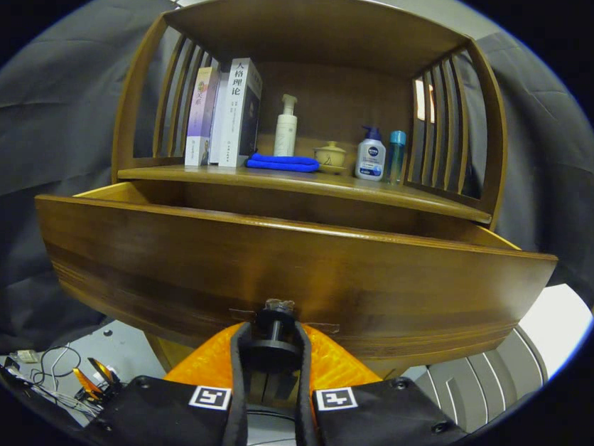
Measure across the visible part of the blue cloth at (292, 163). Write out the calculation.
Physical size ≈ 13.2 cm
Edges: (248, 160), (318, 166)
Apparent size = √((318 - 248)² + (166 - 160)²) = 70 px
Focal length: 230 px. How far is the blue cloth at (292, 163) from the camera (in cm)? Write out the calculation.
Depth = focal length · physical size / apparent size = 230 · 13.2 / 70 = 43.4 cm
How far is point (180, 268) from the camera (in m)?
0.143
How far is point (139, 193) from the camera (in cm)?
29.4
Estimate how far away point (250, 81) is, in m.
0.361
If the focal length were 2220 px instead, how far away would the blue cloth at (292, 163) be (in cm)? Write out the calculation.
Depth = focal length · physical size / apparent size = 2220 · 13.2 / 70 = 418.6 cm
